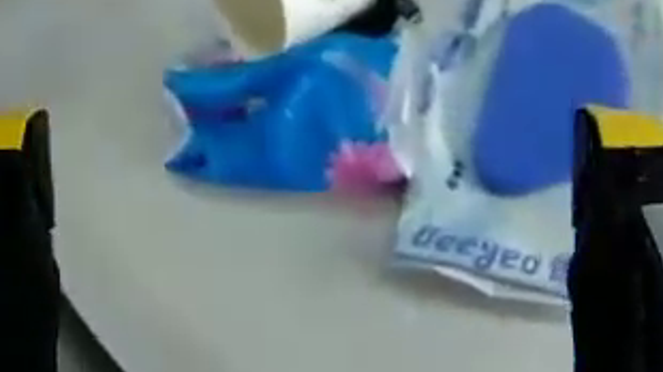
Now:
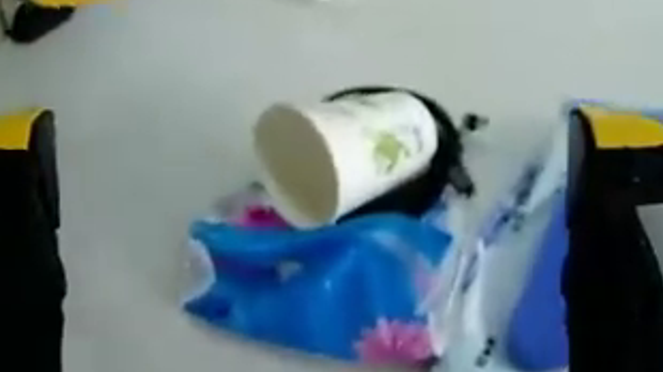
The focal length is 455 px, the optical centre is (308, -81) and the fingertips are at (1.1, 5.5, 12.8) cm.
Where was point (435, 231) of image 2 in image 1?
[382, 46]
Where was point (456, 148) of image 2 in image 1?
out of view
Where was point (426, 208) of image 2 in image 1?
[377, 35]
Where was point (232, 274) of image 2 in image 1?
[205, 122]
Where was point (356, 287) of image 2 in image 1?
[315, 111]
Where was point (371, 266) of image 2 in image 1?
[326, 88]
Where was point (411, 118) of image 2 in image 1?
out of view
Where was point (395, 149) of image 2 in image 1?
out of view
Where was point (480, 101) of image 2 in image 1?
out of view
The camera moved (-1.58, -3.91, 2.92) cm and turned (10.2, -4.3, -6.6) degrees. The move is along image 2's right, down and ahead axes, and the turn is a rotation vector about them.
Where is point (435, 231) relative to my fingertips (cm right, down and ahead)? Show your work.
In image 1: (382, 46)
Lens distortion: too large to triangulate
Depth by eye ≈ 16.0 cm
Right of the camera ≈ 5.6 cm
Down from the camera ≈ 13.8 cm
Offset = (right, down, depth) - fingertips = (5.6, 13.8, 16.0) - (1.1, 5.5, 12.8) = (4.5, 8.3, 3.2) cm
Between the fingers? no
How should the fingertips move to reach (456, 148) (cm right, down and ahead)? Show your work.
In image 1: out of view, so can't triangulate
Depth by eye ≈ 23.1 cm
Right of the camera ≈ 8.7 cm
Down from the camera ≈ 13.4 cm
Offset = (right, down, depth) - fingertips = (8.7, 13.4, 23.1) - (1.1, 5.5, 12.8) = (7.6, 7.9, 10.3) cm
Between the fingers? no
